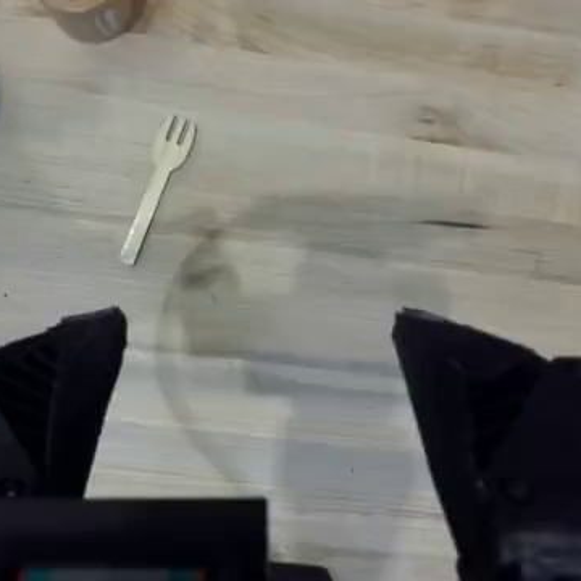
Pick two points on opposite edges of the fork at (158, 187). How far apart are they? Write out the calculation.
Real size ≈ 11.1 cm
Edge pixels: (133, 263), (182, 117)
Size in the image = √((182 − 133)² + (263 − 117)²) = 154 px
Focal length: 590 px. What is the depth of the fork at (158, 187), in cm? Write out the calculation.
Distance = focal length × real size ÷ size in the image = 590 × 11.1 ÷ 154 = 42.5 cm
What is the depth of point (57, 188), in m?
0.426
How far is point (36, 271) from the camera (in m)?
0.430
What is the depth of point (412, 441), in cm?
45.8
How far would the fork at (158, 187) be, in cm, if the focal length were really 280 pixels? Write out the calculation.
Distance = focal length × real size ÷ size in the image = 280 × 11.1 ÷ 154 = 20.2 cm
